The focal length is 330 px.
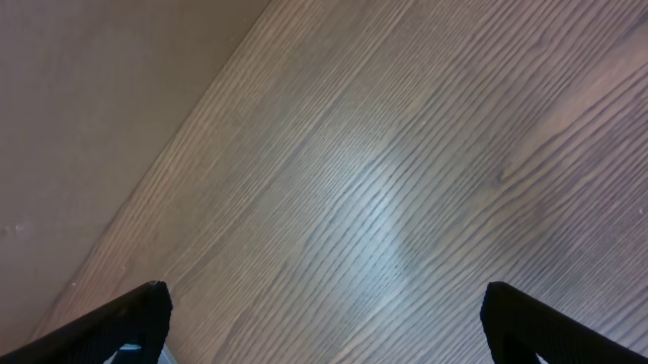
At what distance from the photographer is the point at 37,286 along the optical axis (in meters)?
0.488

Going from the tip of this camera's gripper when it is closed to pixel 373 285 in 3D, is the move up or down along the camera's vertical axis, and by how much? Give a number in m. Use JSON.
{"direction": "down", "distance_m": 0.090}

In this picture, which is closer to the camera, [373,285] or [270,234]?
[373,285]

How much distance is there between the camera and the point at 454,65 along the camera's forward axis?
1.247 feet

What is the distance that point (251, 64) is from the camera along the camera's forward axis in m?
0.460

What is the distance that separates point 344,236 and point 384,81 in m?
0.196

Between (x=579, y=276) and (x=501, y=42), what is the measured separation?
0.262 m

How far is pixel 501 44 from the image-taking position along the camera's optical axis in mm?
366

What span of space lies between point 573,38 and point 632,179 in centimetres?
15.7

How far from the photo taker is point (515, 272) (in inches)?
13.65

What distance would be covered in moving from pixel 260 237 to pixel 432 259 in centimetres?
21.8

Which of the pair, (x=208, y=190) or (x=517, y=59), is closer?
(x=517, y=59)

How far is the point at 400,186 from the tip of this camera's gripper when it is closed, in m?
0.310

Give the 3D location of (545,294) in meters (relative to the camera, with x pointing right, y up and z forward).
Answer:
(0.233, -0.118, 0.337)

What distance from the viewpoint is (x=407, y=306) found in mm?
377

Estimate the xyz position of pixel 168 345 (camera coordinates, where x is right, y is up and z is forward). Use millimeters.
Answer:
(-219, -237, 469)

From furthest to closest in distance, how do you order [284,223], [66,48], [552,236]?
[284,223]
[552,236]
[66,48]

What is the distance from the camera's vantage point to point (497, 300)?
0.087 meters

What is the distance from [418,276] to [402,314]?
4.9 cm

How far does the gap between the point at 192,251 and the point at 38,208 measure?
190mm

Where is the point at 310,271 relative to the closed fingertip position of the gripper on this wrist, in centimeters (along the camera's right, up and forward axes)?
(-1.3, -8.0, 31.9)

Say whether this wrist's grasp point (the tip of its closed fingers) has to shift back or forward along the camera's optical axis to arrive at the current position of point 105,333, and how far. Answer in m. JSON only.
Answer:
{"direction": "back", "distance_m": 0.026}

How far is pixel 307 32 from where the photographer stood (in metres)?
0.438

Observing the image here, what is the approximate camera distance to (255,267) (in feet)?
1.432

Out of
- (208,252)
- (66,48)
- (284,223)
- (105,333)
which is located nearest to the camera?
(105,333)

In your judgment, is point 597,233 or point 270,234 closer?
point 597,233

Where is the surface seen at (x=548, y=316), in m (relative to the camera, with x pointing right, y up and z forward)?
(0.048, -0.029, 0.069)
